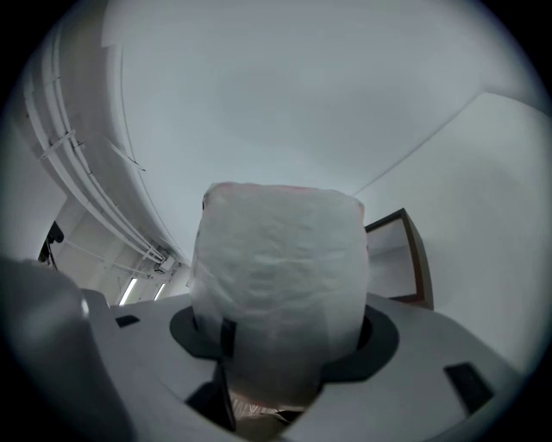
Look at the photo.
Q: I need to know if the spot at pixel column 285, row 141 is closer than 80 centimetres to the camera. Write 1 for yes and 0 for no.
A: 1
Q: Does the spot at pixel column 175, row 265 or the spot at pixel column 236, row 175 sit farther from the camera?
A: The spot at pixel column 175, row 265, by depth.
Q: I want to know how far the spot at pixel column 254, row 138 is from the camera. Round it.
A: It's 41 centimetres away.
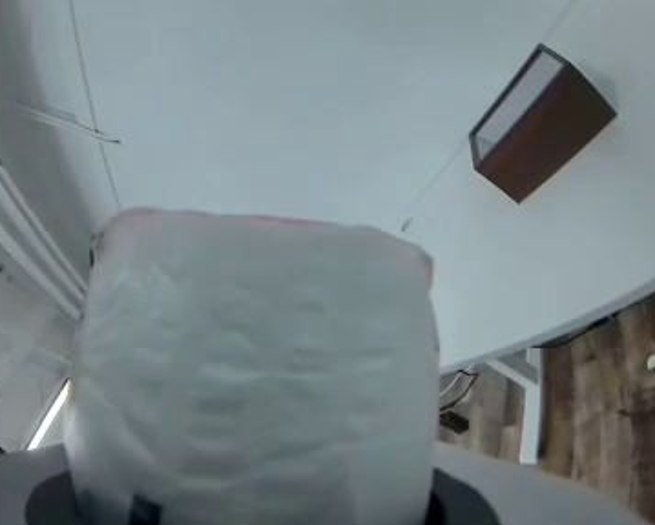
Q: I need to know if the spot at pixel column 480, row 434 is closer than 60 centimetres to the camera. Write 1 for yes and 0 for no.
A: 0
Q: Does the spot at pixel column 106, row 84 or the spot at pixel column 81, row 236 sit farther from the camera?
A: The spot at pixel column 81, row 236, by depth.
Q: I want to know how far the spot at pixel column 64, row 166 is from the camera. Round it.
A: It's 125 centimetres away.
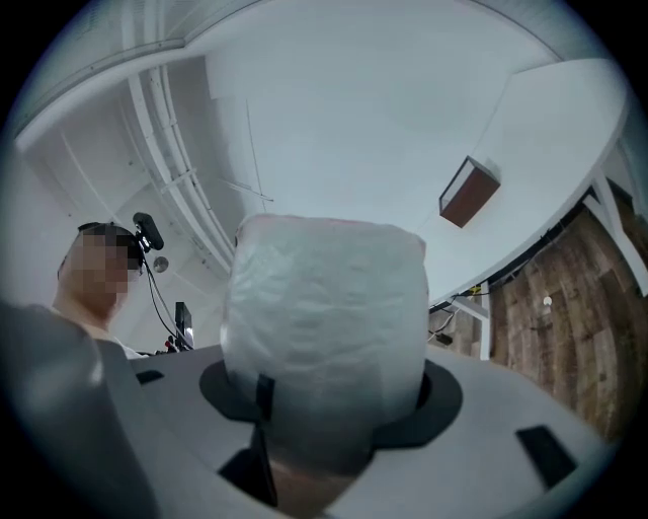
Q: I need to know if the spot at pixel column 363, row 215 is closer than 46 centimetres to the camera. Write 1 for yes and 0 for no.
A: 0
Q: Does the spot at pixel column 305, row 196 or the spot at pixel column 216, row 255 sit farther from the camera?
A: The spot at pixel column 216, row 255, by depth.
Q: I want to know how far the spot at pixel column 232, row 219 is from the camera. Round it.
A: It's 221 centimetres away.
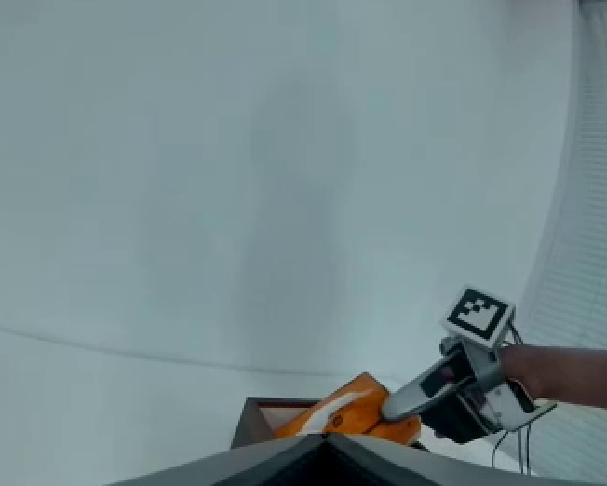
Q: I need to know if the spot at pixel column 300, row 155 is closer than 30 centimetres to the camera. Write 1 for yes and 0 for no.
A: 0
Q: I want to know how far the spot at pixel column 177, row 90 is from the camera. Round it.
A: It's 44 centimetres away.
